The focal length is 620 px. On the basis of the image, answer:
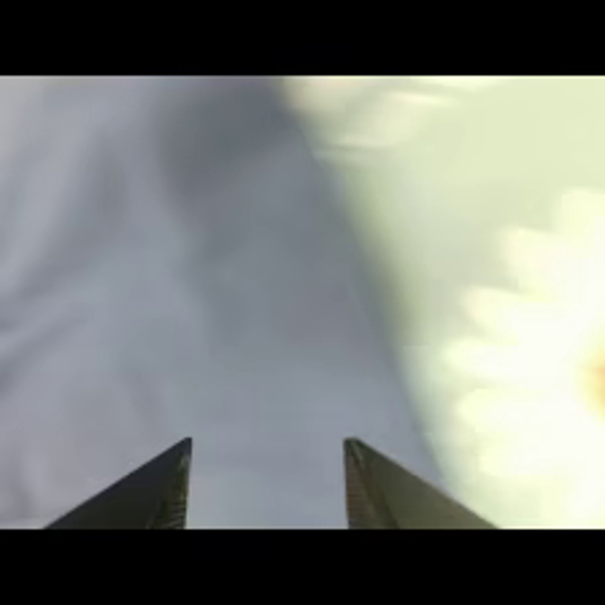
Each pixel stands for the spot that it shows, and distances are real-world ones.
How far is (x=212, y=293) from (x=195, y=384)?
2.26 inches

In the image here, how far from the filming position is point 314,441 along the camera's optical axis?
29.7 cm

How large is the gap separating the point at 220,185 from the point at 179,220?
0.108 feet

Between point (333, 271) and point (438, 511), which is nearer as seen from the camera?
point (438, 511)

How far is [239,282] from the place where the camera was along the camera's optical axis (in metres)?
0.30

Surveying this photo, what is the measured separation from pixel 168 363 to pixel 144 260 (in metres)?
0.06

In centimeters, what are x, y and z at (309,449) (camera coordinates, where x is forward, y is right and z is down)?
(30.0, 2.3, 5.5)

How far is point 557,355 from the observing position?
213mm

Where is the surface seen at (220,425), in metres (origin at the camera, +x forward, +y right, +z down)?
(0.335, -0.023, 0.048)

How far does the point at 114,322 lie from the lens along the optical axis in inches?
14.43

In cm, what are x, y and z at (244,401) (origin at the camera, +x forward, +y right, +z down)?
(31.8, -0.9, 3.3)

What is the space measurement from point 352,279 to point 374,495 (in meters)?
0.12

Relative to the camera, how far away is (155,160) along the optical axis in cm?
30.6

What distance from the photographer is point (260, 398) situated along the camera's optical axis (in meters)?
0.31

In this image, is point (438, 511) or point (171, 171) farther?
point (171, 171)

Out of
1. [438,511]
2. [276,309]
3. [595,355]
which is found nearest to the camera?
[438,511]

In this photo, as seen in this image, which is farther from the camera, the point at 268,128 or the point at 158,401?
the point at 158,401

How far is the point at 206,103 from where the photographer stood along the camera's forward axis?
0.910 feet

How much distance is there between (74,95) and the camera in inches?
12.98

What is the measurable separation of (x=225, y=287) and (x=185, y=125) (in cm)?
7.8

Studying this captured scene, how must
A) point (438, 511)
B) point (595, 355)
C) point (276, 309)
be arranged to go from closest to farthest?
1. point (438, 511)
2. point (595, 355)
3. point (276, 309)

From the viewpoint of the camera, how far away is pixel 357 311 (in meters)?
0.26

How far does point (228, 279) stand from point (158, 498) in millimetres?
165
